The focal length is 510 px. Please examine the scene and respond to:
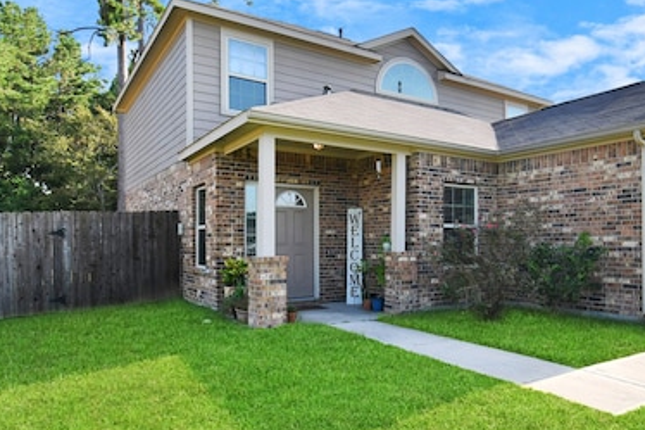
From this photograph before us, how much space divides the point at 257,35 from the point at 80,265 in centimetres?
581

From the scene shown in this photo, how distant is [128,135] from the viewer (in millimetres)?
18136

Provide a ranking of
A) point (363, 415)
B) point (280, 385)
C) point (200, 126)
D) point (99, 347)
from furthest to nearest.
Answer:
point (200, 126) > point (99, 347) > point (280, 385) > point (363, 415)

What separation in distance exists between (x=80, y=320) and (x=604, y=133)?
9155 millimetres

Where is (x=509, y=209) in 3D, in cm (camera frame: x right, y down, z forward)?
(378, -10, 969)

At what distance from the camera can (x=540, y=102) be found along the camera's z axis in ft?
51.6

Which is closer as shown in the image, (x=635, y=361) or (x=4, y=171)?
(x=635, y=361)

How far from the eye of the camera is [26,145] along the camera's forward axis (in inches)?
971

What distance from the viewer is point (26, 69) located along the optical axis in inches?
1072

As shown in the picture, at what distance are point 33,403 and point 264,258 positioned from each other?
3.64 metres

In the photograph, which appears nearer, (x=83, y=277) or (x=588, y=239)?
(x=588, y=239)

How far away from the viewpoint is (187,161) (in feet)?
37.1

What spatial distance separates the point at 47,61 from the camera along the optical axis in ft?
97.9

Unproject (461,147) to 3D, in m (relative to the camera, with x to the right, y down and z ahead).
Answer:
(2.68, -1.28, 9.41)

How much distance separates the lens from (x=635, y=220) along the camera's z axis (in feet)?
24.1

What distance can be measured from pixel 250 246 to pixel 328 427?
616cm

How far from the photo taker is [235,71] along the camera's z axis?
11055mm

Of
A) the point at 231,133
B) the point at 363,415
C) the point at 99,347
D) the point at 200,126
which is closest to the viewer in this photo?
the point at 363,415

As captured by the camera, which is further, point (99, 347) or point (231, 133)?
point (231, 133)

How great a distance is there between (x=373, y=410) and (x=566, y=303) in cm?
587

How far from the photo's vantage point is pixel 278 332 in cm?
730

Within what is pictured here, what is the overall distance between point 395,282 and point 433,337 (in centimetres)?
218

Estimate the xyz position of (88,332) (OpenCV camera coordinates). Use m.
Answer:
(-3.32, 1.73, 7.99)
